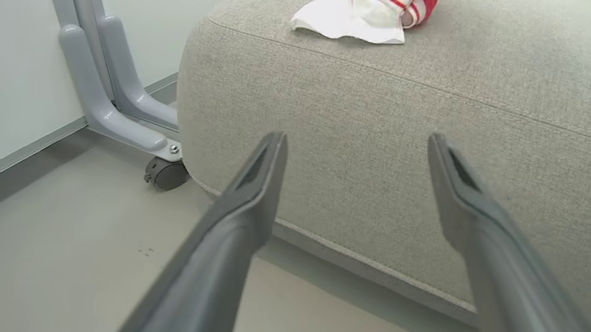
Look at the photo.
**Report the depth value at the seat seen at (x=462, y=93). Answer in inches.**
11.0

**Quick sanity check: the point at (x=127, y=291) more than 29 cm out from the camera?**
yes

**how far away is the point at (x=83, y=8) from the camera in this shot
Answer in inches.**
22.6

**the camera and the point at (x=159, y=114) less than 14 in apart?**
no

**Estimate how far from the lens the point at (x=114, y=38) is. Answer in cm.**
62.3

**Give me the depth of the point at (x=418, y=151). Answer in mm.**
296

